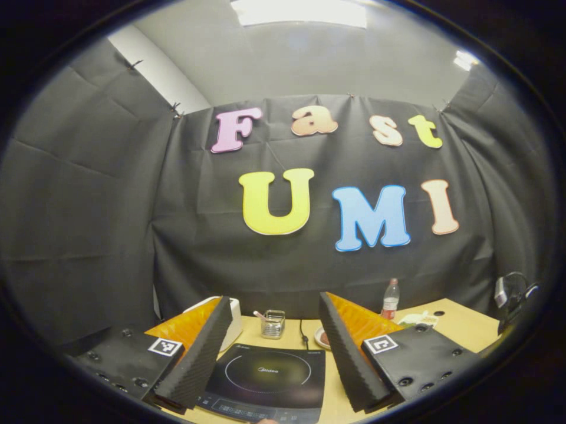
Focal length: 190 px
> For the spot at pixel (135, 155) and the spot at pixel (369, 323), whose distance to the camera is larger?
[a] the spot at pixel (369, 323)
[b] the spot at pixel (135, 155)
[b] the spot at pixel (135, 155)
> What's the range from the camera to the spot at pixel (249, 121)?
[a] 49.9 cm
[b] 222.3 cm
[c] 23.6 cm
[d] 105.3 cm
[d] 105.3 cm
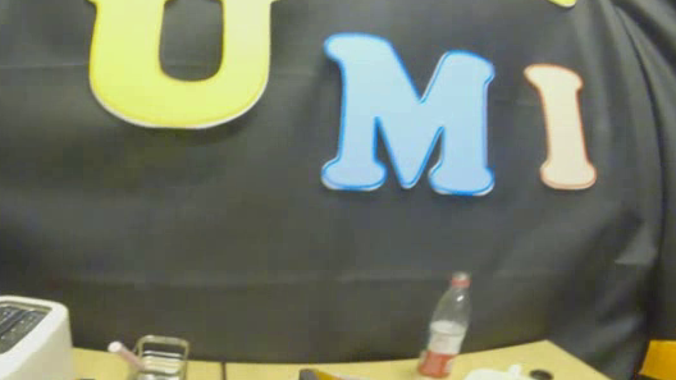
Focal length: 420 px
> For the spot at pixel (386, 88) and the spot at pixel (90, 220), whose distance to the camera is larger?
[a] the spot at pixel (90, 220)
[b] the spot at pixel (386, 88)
[b] the spot at pixel (386, 88)
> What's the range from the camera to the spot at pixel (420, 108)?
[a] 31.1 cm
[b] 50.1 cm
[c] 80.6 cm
[c] 80.6 cm
